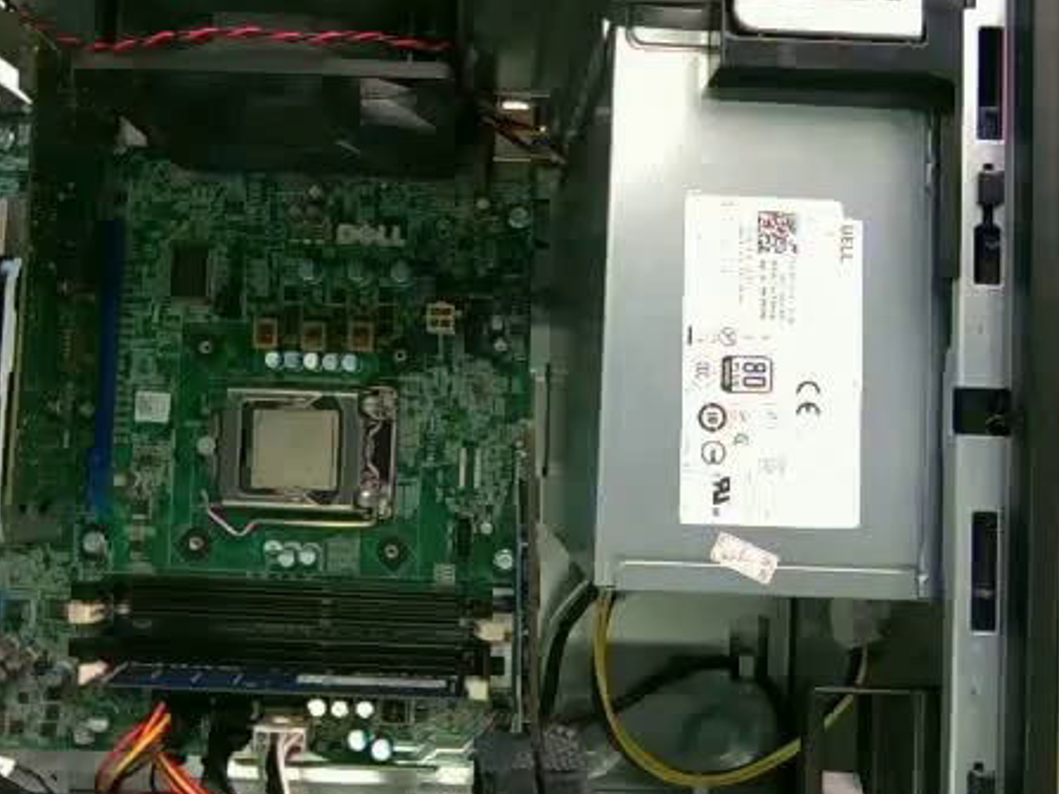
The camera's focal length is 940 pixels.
**Question:** Which image half, left or right, should the arm drop a lid in so it is on the other side from the CPU socket?
**Answer:** right

**Question:** To slide the CPU socket toward the centre of the photo, which side of it should I push, left or right?
**Answer:** left

